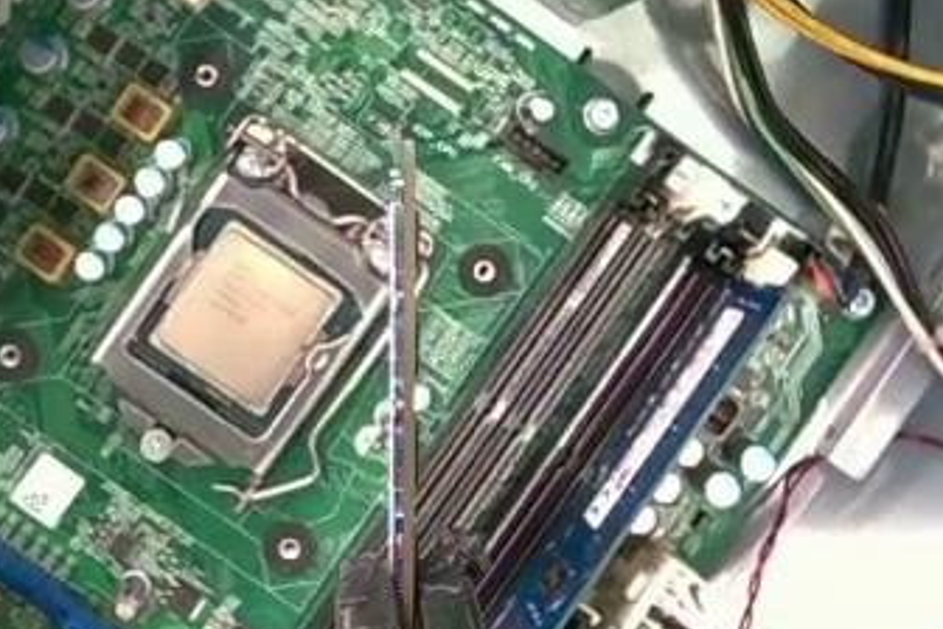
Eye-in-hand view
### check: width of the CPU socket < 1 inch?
No.

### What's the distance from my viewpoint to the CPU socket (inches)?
9.5

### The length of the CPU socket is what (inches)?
2.6

